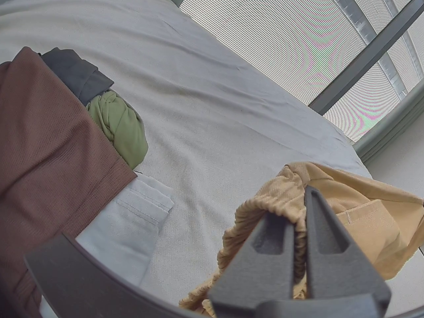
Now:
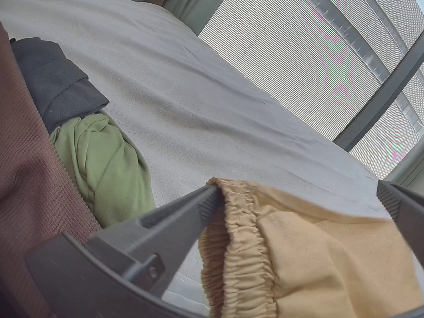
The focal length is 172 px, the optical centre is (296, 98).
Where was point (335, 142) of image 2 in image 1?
[310, 104]
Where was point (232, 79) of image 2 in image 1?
[210, 47]
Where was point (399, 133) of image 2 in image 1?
[375, 101]
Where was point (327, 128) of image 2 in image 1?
[305, 90]
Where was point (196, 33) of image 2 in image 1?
[177, 5]
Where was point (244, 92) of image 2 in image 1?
[221, 58]
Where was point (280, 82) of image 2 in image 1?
[260, 46]
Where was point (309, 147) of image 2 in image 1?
[278, 108]
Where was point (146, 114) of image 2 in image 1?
[137, 86]
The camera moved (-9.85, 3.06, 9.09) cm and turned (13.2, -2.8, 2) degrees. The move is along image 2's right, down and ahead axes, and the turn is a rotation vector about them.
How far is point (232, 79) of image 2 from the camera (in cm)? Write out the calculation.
In image 1: (210, 47)
Lens distortion: too large to triangulate
Depth by eye ≈ 70.2 cm
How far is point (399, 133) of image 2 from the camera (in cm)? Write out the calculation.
In image 1: (375, 101)
Lens distortion: too large to triangulate
Depth by eye ≈ 150.8 cm
